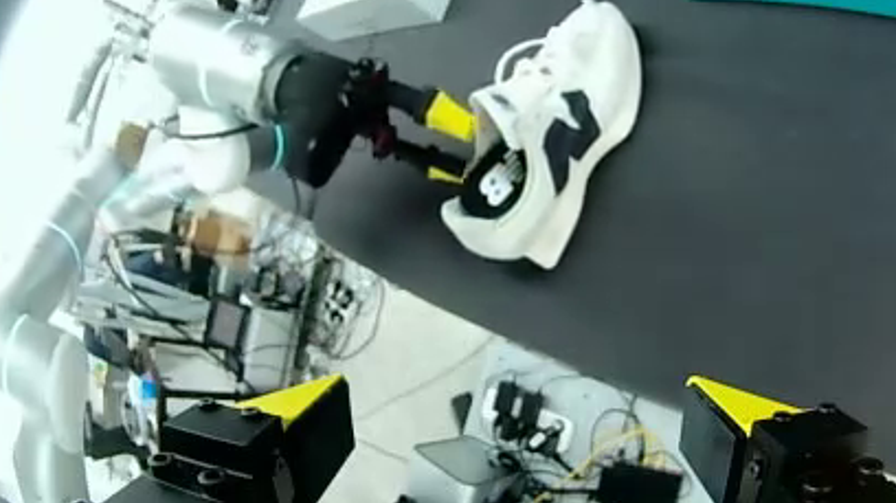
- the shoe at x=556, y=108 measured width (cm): 13.6
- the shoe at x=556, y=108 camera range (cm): 41.4
